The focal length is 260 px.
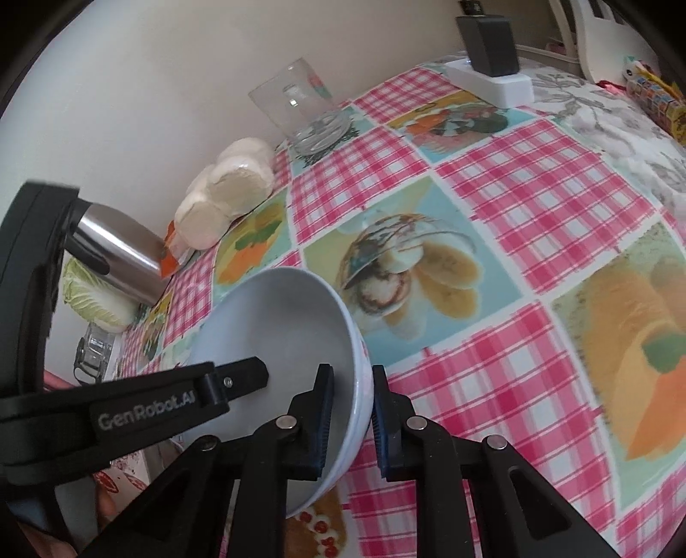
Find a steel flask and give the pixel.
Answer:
(121, 253)

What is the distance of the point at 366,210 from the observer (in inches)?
7.38

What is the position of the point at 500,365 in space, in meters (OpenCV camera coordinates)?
(0.068, 0.028, 0.101)

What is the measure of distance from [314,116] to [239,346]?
10.07 inches

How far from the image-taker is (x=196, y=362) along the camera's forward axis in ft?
0.429

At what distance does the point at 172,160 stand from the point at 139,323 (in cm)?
32.8

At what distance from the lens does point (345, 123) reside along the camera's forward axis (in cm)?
27.1

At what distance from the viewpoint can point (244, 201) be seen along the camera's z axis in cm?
28.0

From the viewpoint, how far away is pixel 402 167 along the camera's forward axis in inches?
7.37

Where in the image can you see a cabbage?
(98, 296)

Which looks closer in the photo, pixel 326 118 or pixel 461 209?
pixel 461 209

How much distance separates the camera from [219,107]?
1.067ft

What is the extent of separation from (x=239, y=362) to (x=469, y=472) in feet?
0.373

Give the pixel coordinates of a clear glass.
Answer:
(300, 112)

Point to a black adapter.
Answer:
[488,46]

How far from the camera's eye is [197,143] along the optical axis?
0.363 meters

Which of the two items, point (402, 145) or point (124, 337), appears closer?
point (402, 145)

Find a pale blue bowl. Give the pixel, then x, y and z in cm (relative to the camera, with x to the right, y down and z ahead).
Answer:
(283, 327), at (-3.3, 1.3, 13.4)

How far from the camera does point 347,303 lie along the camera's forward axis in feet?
0.527

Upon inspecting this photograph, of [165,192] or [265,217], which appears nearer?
[265,217]

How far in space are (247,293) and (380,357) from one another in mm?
79

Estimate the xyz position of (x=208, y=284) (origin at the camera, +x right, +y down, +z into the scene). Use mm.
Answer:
(-159, -21, 272)
